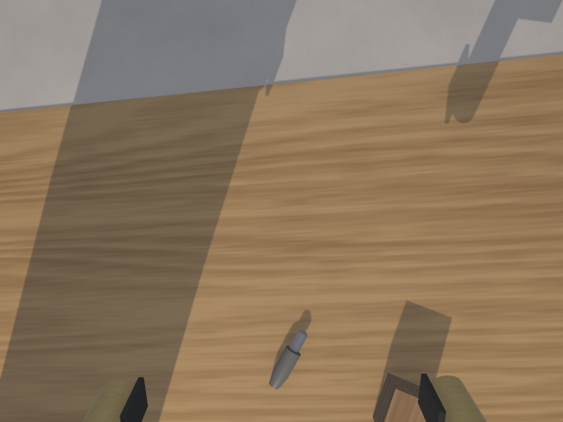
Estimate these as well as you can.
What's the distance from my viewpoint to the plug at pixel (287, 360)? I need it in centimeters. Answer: 19.9cm.
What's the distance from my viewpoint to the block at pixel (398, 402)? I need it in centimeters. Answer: 17.7cm.
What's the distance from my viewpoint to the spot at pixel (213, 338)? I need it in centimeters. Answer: 21.3cm.
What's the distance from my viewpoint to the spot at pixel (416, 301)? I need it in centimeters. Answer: 20.2cm.
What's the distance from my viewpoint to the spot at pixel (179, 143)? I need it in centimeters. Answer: 22.6cm.
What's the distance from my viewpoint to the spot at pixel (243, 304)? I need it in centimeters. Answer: 21.3cm.
